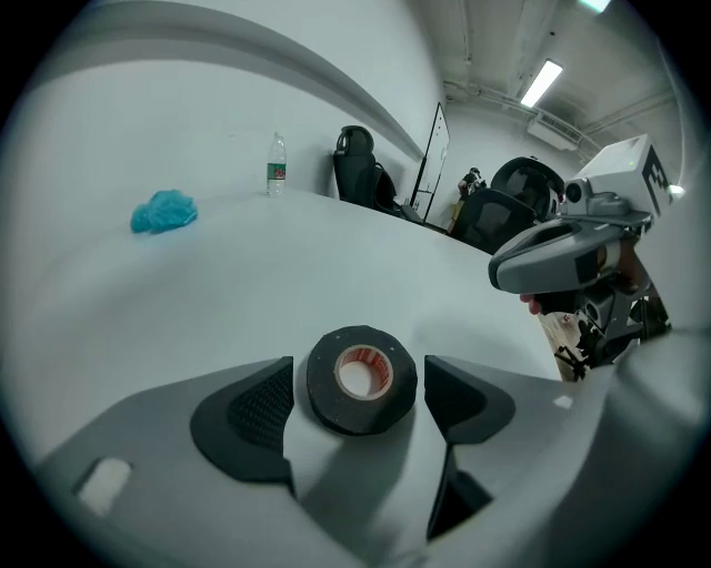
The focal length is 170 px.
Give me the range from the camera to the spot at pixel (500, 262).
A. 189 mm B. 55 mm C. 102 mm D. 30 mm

C. 102 mm

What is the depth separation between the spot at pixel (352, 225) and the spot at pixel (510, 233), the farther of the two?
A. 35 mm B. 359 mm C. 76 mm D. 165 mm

C. 76 mm

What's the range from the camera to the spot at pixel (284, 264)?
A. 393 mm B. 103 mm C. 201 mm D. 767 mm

C. 201 mm

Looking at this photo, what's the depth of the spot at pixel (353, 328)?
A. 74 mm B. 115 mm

B. 115 mm

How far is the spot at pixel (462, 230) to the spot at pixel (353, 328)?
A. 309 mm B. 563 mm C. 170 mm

B. 563 mm

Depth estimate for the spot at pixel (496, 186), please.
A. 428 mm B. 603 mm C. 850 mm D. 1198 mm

A. 428 mm

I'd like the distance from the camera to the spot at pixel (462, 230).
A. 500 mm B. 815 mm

A. 500 mm

